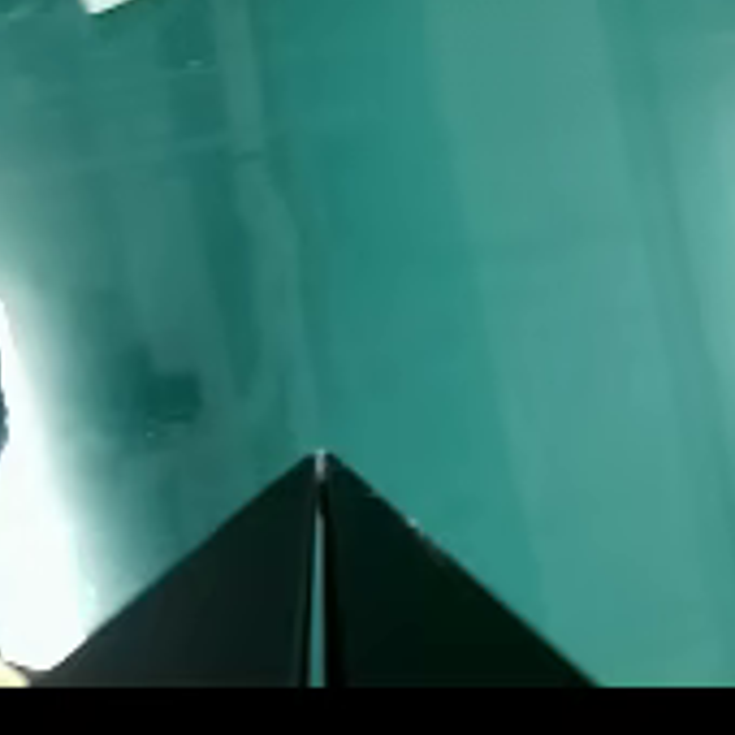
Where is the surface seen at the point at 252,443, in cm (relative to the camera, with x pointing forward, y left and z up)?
(47.3, 5.2, -3.4)

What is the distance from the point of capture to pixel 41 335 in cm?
45.4

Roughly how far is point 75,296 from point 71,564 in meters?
0.120

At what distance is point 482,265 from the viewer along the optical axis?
0.488 m

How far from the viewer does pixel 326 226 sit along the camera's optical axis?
47.5 cm

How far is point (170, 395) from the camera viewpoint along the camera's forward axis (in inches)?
18.34

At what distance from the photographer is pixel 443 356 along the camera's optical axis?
48.6 cm

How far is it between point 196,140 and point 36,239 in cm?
8.4

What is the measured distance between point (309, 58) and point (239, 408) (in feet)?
0.537

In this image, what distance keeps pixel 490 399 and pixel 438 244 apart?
0.252 feet

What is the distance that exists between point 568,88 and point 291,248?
0.154 meters

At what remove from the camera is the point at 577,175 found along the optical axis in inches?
19.56

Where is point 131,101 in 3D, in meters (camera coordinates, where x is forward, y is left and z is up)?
(0.460, 0.106, 0.120)

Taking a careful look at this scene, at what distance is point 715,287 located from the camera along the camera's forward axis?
0.513 m

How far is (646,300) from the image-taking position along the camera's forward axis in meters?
0.505

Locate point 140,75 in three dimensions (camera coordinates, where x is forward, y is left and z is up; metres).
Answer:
(0.461, 0.102, 0.132)

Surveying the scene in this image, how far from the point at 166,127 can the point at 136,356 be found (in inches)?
4.11

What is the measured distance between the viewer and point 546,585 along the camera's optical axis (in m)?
0.501
